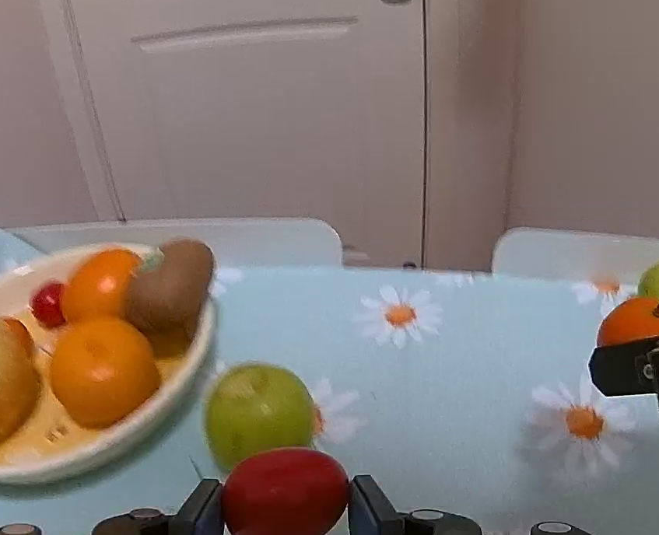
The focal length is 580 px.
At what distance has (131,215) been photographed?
56.96 inches

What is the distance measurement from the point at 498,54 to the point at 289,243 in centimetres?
91.6

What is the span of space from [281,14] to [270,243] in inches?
35.21

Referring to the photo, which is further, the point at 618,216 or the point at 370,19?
the point at 370,19

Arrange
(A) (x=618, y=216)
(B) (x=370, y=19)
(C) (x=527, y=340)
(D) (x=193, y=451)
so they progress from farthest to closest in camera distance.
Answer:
(B) (x=370, y=19) → (A) (x=618, y=216) → (C) (x=527, y=340) → (D) (x=193, y=451)

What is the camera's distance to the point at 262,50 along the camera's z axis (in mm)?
1180

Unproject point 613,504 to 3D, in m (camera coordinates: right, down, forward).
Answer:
(0.141, 0.109, 0.241)

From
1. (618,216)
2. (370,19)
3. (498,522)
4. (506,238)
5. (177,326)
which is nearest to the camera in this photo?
(498,522)

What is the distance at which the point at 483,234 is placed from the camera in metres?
1.369

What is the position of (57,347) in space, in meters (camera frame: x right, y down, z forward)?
(-0.142, 0.039, 0.280)

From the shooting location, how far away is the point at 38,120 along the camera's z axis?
1.162m

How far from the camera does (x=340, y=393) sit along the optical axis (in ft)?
1.027

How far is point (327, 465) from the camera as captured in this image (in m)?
0.143

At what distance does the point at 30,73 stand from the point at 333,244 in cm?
106.2

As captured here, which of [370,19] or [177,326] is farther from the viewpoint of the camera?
[370,19]

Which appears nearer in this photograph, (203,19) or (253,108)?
(203,19)

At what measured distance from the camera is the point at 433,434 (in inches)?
11.27

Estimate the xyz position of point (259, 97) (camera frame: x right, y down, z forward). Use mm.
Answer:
(-148, -378, 1240)

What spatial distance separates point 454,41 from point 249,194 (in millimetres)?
596

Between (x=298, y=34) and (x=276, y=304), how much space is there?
3.040ft

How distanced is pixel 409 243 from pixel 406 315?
3.472ft

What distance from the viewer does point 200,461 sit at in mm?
277

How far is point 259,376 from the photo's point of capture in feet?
0.849
